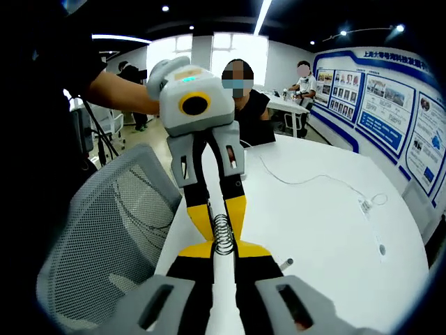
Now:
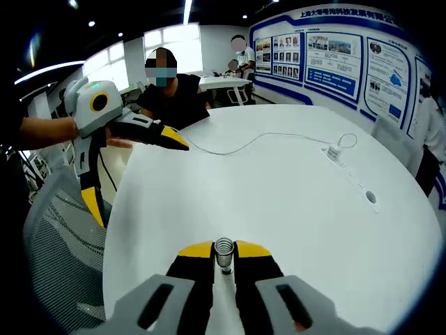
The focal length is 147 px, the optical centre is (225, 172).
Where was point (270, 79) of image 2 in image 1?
[326, 113]
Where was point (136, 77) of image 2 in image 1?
hidden
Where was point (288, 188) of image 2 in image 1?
[328, 226]
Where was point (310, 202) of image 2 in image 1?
[340, 240]
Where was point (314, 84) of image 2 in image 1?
[365, 129]
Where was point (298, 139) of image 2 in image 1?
[343, 187]
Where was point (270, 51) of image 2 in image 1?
[330, 85]
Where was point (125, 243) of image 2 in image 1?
[194, 233]
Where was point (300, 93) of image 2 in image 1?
[350, 134]
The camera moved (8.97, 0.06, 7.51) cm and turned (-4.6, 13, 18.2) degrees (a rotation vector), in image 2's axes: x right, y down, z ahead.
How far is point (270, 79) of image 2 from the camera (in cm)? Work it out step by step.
In image 1: (326, 113)
Lens distortion: too large to triangulate
Estimated depth: about 309.5 cm
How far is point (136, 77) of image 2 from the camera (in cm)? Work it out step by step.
In image 1: hidden, so can't triangulate
Estimated depth: about 303.6 cm
